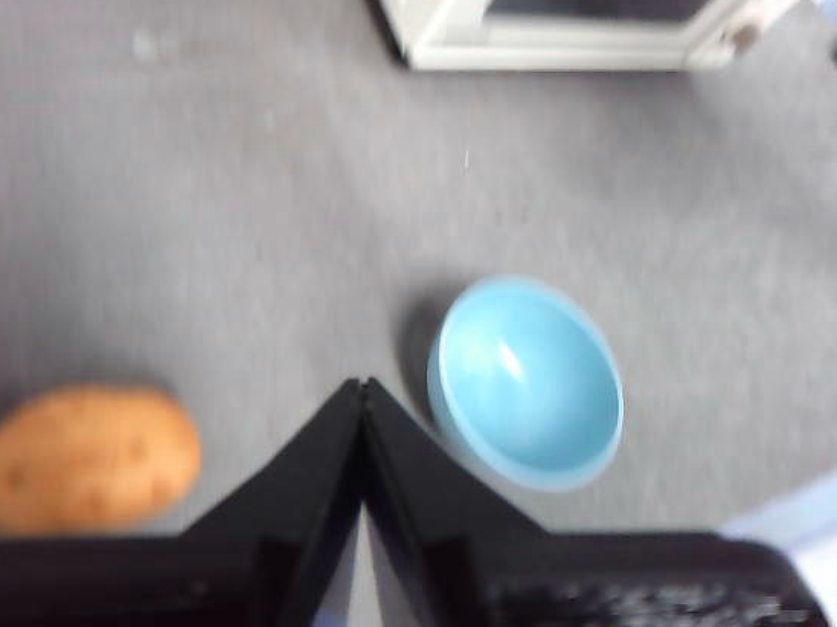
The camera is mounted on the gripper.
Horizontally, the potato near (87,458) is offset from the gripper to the left.
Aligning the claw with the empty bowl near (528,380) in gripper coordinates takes 4.2 in right and 6.2 in down.
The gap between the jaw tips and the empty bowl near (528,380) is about 13.6 in.
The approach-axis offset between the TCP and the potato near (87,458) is 5.6 in.
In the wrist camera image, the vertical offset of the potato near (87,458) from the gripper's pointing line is 4.3 in down.
